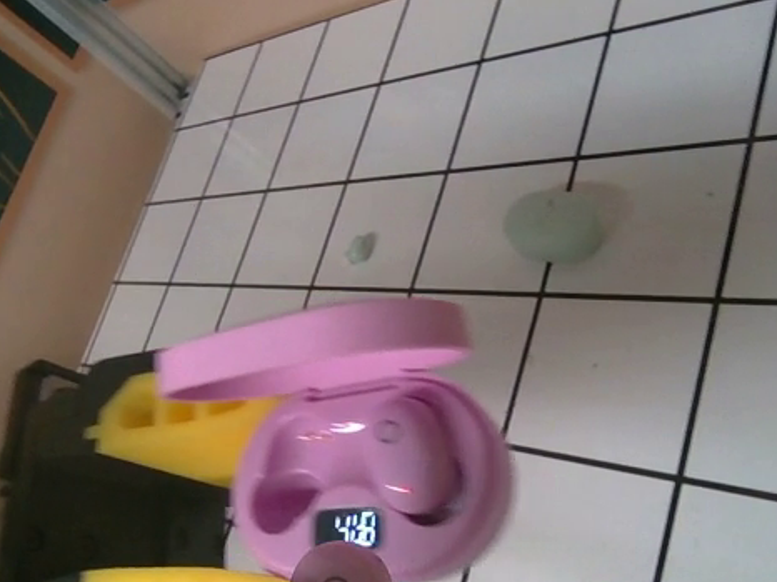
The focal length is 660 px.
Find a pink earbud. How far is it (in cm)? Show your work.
Location: (407, 447)
Opposite edges: (393, 400), (425, 512)
Span in the image = √((425 − 393)² + (512 − 400)²) = 116 px
Physical span ≈ 2.1 cm
Distance from the camera = focal length × physical span ÷ span in the image = 660 × 2.1 ÷ 116 = 11.9 cm
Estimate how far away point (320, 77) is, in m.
0.641
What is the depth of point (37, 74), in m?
0.742
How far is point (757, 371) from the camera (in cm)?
32.9
